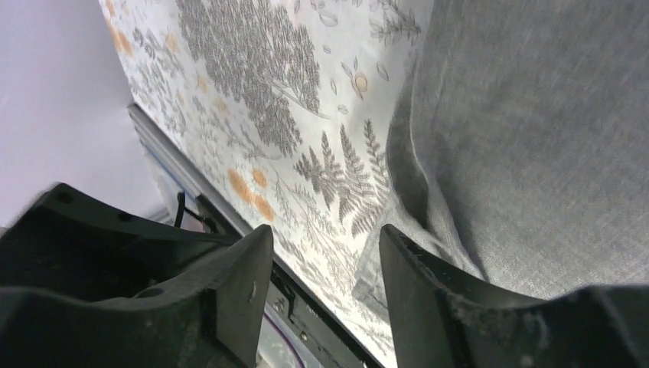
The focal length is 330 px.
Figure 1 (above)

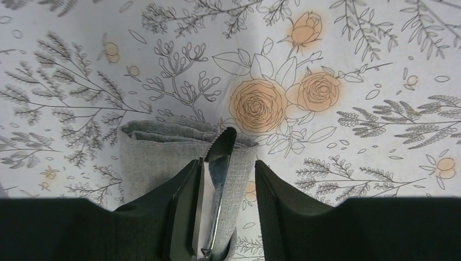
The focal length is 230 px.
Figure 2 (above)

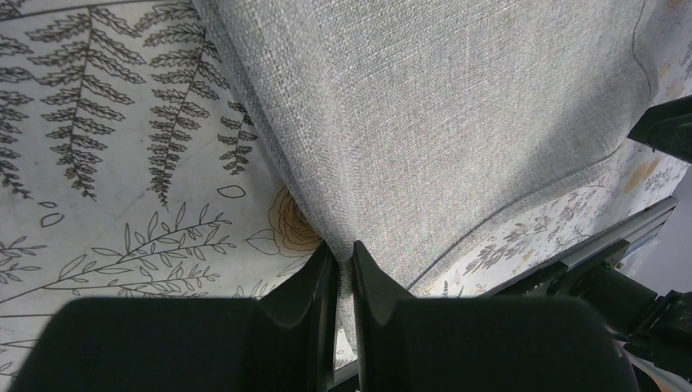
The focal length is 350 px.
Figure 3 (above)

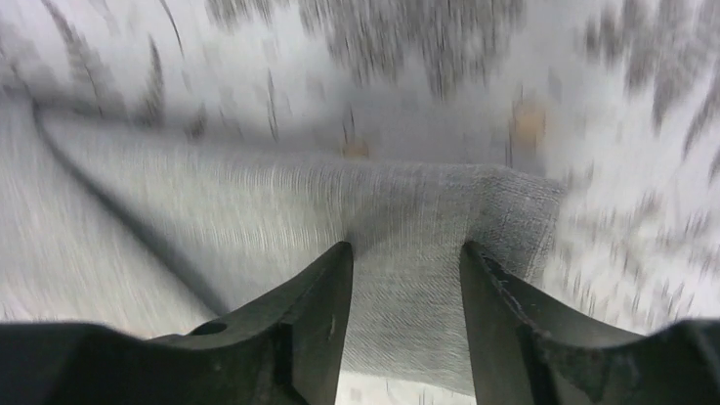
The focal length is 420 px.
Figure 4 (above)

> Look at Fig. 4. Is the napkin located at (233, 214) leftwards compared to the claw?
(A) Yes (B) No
A
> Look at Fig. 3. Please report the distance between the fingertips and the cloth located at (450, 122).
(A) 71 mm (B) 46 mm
A
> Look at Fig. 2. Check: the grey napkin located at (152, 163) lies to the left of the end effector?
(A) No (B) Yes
B
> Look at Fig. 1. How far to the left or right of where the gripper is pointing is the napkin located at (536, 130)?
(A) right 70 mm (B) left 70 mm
A
